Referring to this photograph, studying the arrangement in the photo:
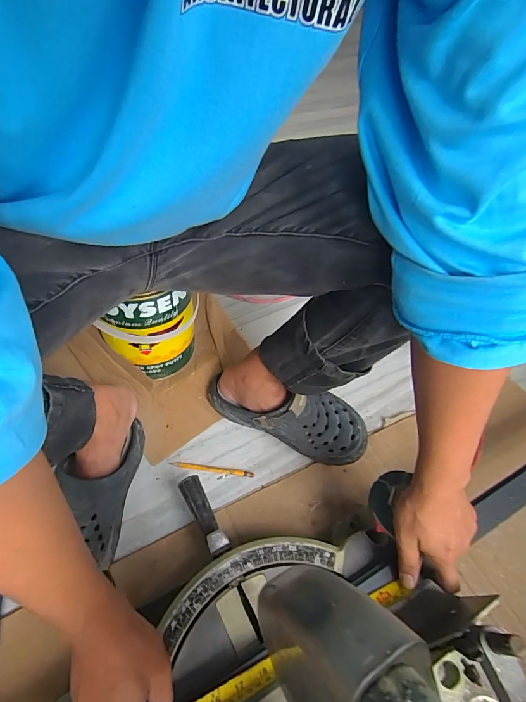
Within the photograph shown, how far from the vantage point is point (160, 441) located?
58.3 centimetres

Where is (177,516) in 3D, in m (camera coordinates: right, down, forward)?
(-0.127, 0.244, 0.518)

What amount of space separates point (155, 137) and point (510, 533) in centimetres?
67.5

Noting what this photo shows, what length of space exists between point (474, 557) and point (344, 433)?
24.3 centimetres

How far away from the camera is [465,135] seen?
0.20 meters

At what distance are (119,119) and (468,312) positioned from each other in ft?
0.80

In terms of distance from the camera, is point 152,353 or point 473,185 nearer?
point 473,185

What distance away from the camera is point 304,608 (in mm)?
140

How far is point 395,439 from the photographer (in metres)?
0.64

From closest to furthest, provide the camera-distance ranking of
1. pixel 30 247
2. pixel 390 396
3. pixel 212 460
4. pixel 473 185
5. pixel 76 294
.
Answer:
pixel 473 185 < pixel 30 247 < pixel 76 294 < pixel 212 460 < pixel 390 396

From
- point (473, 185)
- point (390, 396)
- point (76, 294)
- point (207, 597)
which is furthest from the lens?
point (390, 396)

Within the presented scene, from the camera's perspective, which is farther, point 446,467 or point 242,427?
point 242,427

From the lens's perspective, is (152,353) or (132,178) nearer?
(132,178)

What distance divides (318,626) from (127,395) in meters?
0.47

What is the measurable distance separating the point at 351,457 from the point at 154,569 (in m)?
0.33

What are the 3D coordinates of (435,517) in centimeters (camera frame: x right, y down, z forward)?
(18.0, 17.6, 38.4)

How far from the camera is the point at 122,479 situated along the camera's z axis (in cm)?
49.4

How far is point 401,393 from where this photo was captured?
69.3 centimetres

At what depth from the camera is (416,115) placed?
0.703 feet

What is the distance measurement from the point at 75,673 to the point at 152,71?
43.0cm

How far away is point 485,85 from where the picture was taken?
0.19 metres

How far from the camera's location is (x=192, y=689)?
34.3 cm

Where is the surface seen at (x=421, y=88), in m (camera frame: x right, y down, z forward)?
(0.084, -0.139, 0.208)
